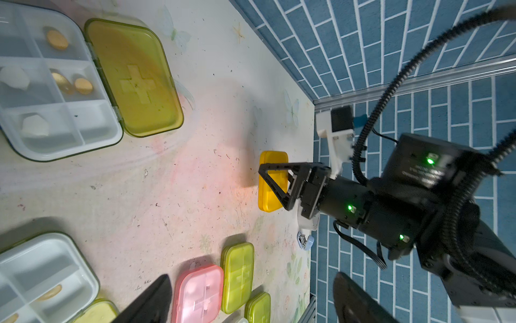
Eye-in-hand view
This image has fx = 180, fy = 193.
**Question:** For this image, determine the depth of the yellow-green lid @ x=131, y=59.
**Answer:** 18.9 centimetres

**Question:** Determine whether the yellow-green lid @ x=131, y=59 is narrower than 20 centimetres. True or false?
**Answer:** true

